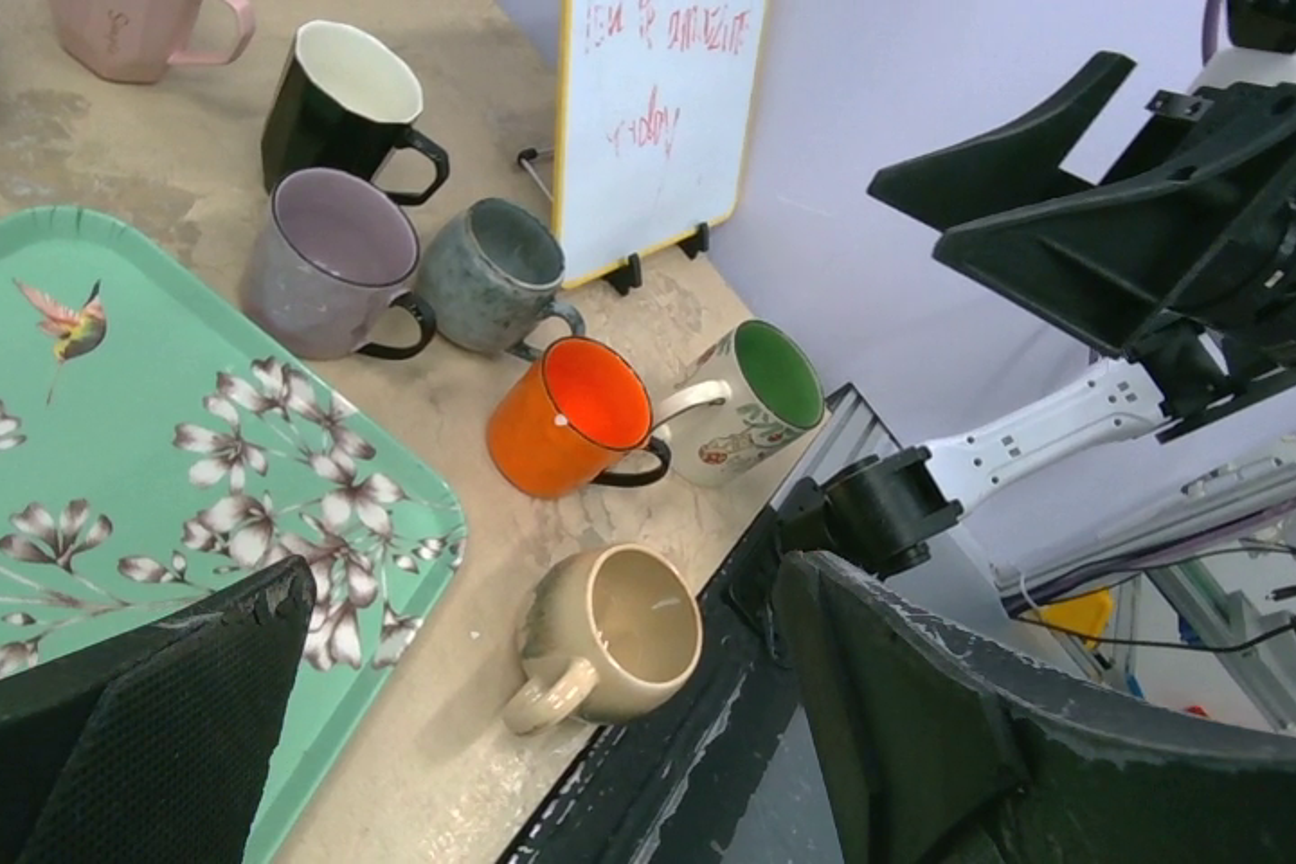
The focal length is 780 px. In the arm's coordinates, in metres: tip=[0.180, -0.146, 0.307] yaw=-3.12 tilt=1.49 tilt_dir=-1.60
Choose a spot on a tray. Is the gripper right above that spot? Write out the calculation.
Tray: pixel (9, 549)
Going straight down, the gripper lands at: (206, 821)
Offset right in the image ~ -0.115 m
Offset up in the image ~ 0.100 m
Image right, in the arm's axes = (cos(yaw), sin(yaw)) = (cos(-3.12), sin(-3.12)) = (-1.000, -0.022)
Image up, in the arm's axes = (-sin(yaw), cos(yaw)) = (0.022, -1.000)
Move = offset right * image right + offset up * image up = -0.115 * (-1.000, -0.022) + 0.100 * (0.022, -1.000) = (0.117, -0.097) m
Goal = tip + move = (0.180, -0.146) + (0.117, -0.097) = (0.297, -0.243) m
Length of the move = sqrt(0.117**2 + (-0.097)**2) = 0.152 m
Lined up (within 0.02 m)? 0.152 >= 0.02, so no
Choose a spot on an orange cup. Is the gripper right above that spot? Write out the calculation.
Orange cup: pixel (571, 418)
Going straight down, the gripper lands at: (206, 821)
Offset right in the image ~ 0.141 m
Offset up in the image ~ 0.248 m
Image right, in the arm's axes = (cos(yaw), sin(yaw)) = (cos(-3.12), sin(-3.12)) = (-1.000, -0.022)
Image up, in the arm's axes = (-sin(yaw), cos(yaw)) = (0.022, -1.000)
Move = offset right * image right + offset up * image up = 0.141 * (-1.000, -0.022) + 0.248 * (0.022, -1.000) = (-0.136, -0.251) m
Goal = tip + move = (0.180, -0.146) + (-0.136, -0.251) = (0.044, -0.397) m
Length of the move = sqrt((-0.136)**2 + (-0.251)**2) = 0.285 m
Lined up (within 0.02 m)? 0.285 >= 0.02, so no
